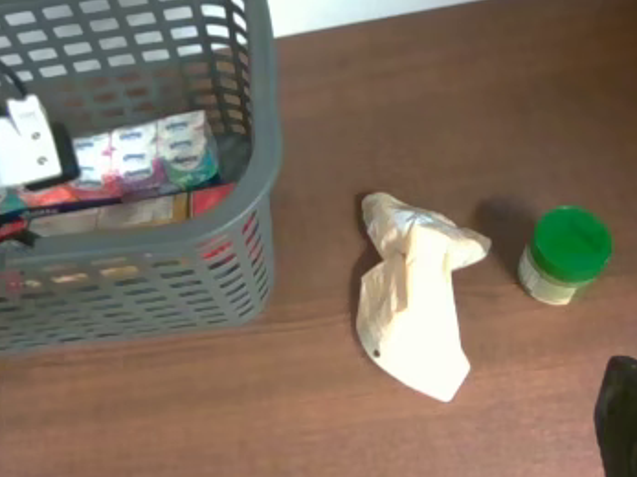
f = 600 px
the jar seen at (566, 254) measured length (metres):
0.097
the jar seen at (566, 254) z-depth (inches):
20.4
